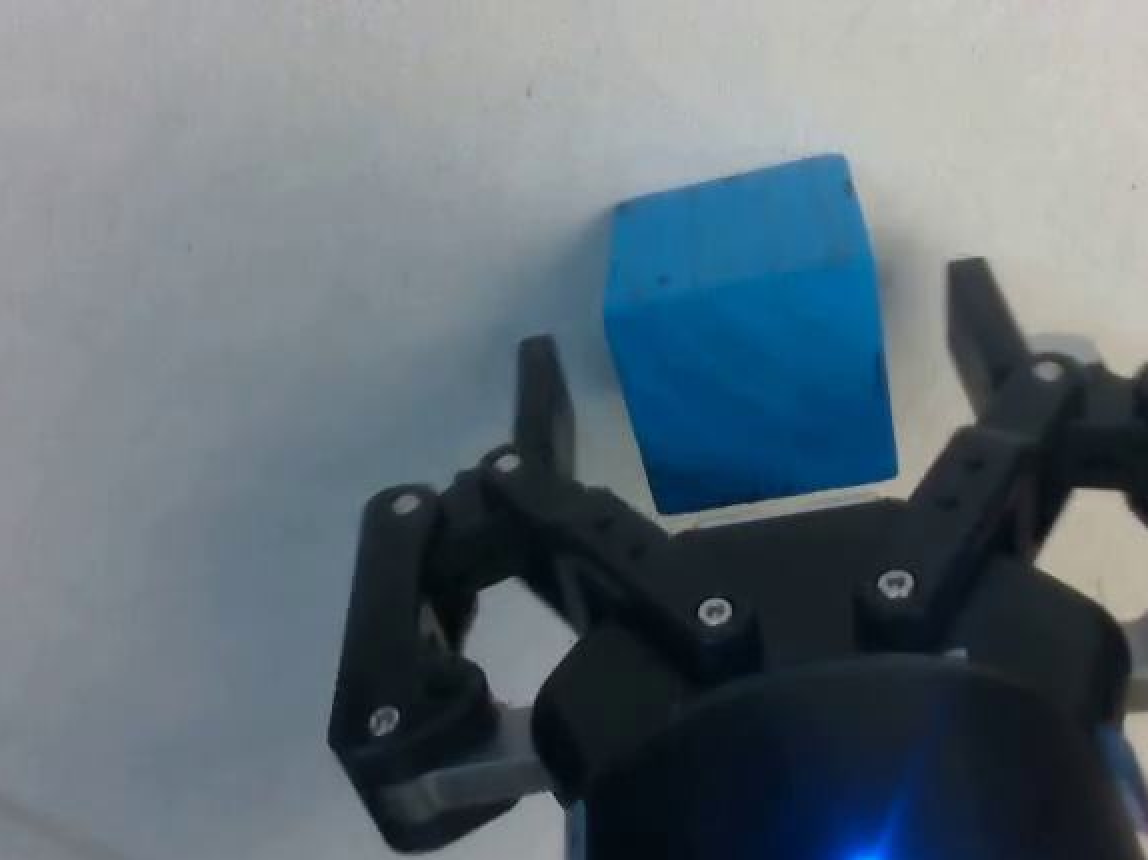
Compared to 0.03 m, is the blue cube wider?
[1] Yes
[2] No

[1] Yes

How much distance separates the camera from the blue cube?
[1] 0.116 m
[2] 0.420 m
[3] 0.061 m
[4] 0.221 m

[4] 0.221 m

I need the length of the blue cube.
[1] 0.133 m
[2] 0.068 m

[2] 0.068 m

